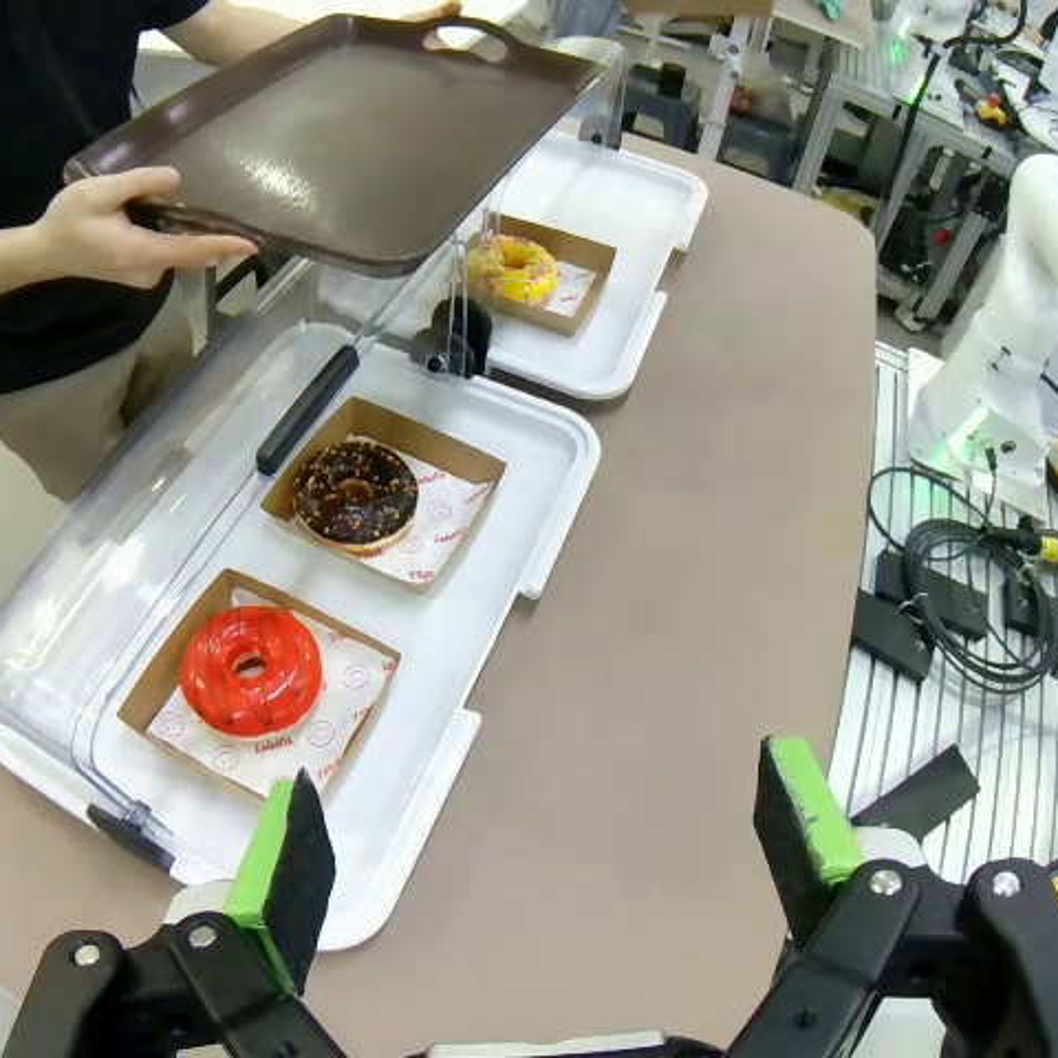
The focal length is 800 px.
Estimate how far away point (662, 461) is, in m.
0.670
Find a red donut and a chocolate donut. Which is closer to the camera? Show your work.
Red donut: pixel (252, 666), depth ≈ 50.5 cm
Chocolate donut: pixel (353, 494), depth ≈ 58.6 cm
Compare the depths: 50.5 < 58.6
Answer: red donut
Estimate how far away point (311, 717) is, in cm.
50.3
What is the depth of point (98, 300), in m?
0.791
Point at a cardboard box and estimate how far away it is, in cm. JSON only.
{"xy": [580, 252], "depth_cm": 79.9}
